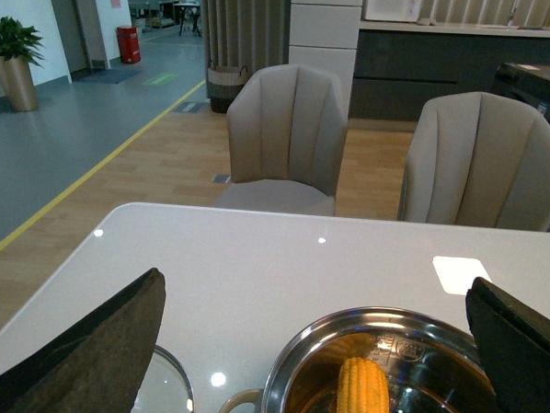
Operator: What is the distance between the camera and the point at (314, 202)? A rough figure will do. Reply in plain English.
Robot: 143 cm.
Operator: Which has the lower depth value, the point at (211, 387) or the point at (395, 300)? Reply in plain English.
Robot: The point at (211, 387), by the look of it.
Operator: Camera-to-point at (431, 281) range? A rough figure will do. Reply in plain English.
Robot: The camera is 62 cm from the point at (431, 281).
